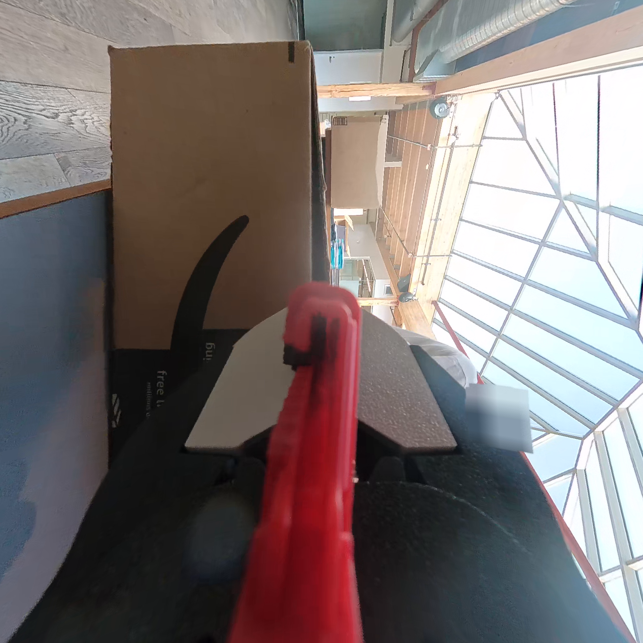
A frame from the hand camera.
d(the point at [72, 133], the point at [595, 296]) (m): 6.89
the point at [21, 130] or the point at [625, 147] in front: point at [21, 130]
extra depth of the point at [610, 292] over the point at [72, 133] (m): 3.65
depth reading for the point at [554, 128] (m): 4.53
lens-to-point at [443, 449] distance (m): 0.06
